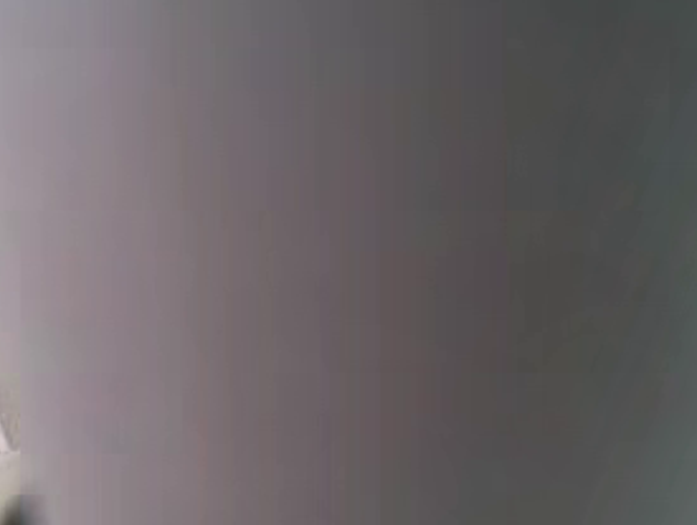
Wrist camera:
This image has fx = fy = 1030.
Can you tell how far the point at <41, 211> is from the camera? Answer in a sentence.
It's 52 mm away.

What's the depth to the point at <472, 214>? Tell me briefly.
Maybe 45 mm.

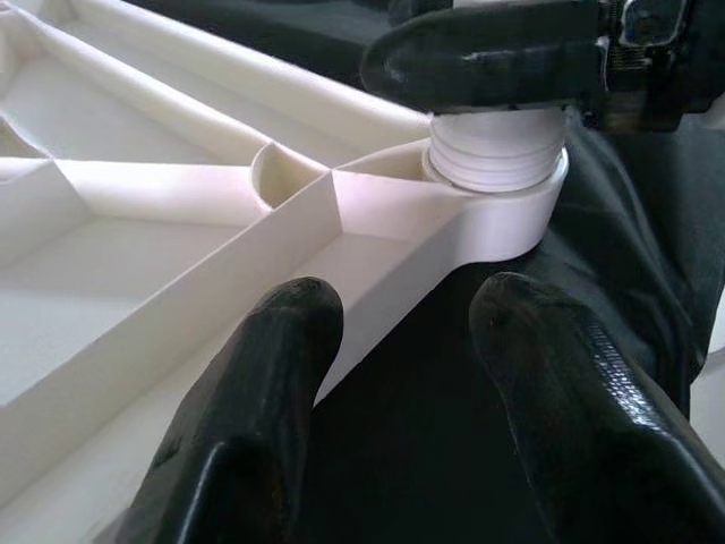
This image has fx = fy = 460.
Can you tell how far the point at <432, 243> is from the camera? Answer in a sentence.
It's 150 mm away.

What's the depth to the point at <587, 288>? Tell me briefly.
Maybe 159 mm.

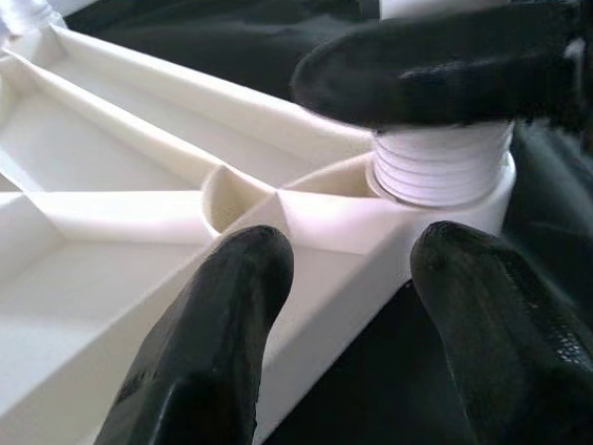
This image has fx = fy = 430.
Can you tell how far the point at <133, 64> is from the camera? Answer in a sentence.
It's 250 mm away.

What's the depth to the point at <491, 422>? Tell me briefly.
Maybe 63 mm.

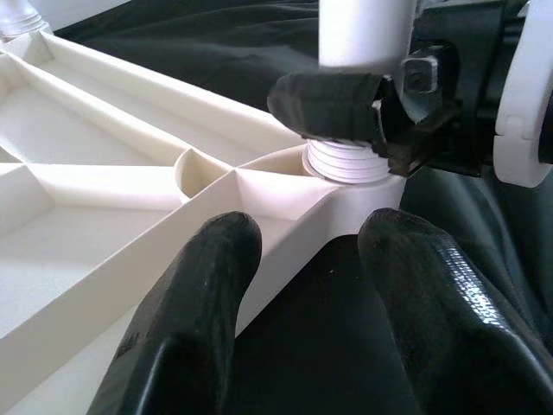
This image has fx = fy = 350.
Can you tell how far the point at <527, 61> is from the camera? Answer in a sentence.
It's 87 mm away.

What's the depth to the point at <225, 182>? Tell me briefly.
Maybe 128 mm.

